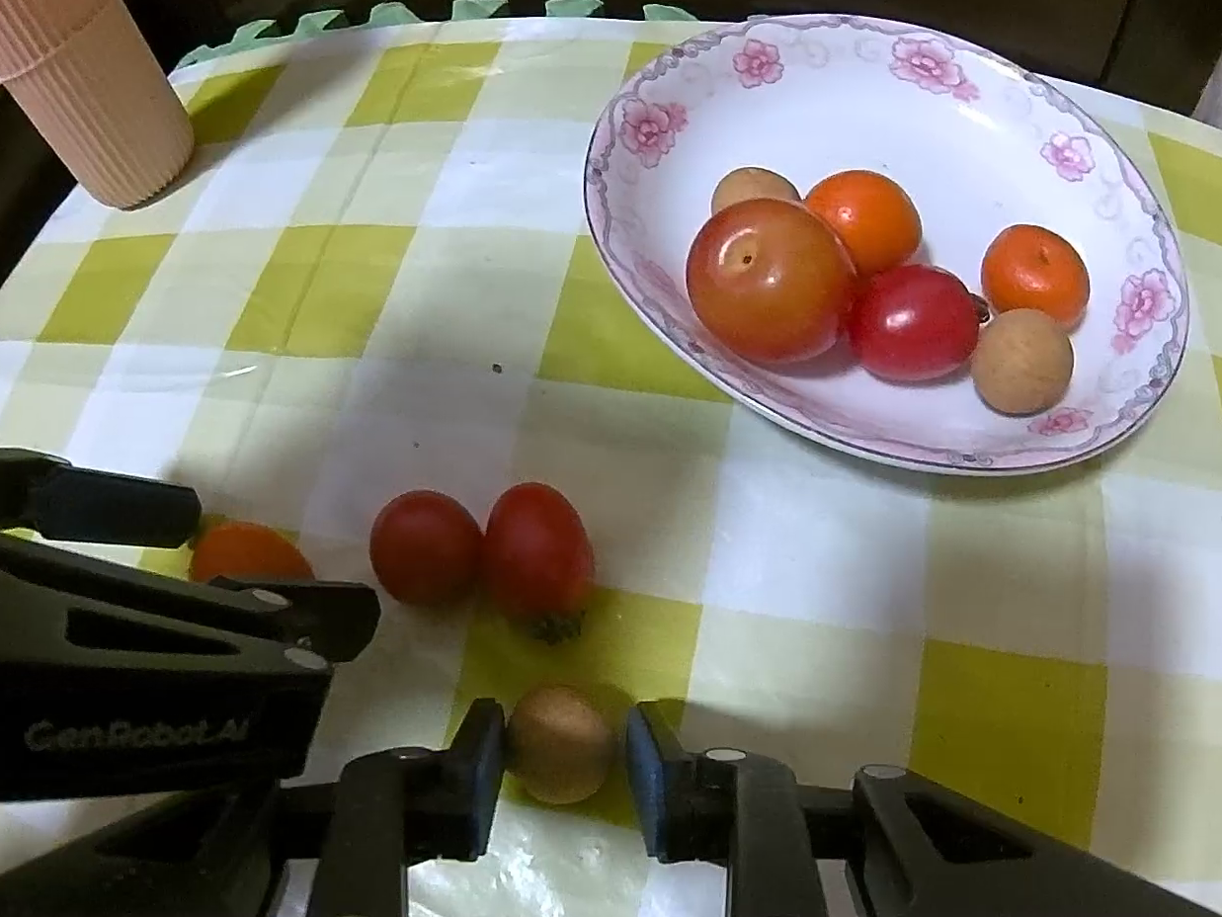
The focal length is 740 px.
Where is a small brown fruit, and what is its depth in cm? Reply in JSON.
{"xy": [561, 744], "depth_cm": 13.5}
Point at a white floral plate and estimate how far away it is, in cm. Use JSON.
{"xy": [855, 60], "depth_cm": 20.3}
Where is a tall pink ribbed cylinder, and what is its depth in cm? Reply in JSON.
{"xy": [54, 50], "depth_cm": 17.5}
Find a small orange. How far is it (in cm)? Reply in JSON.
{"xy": [252, 554], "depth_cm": 17.0}
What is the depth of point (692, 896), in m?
0.154
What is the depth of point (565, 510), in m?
0.170
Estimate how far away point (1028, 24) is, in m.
0.198
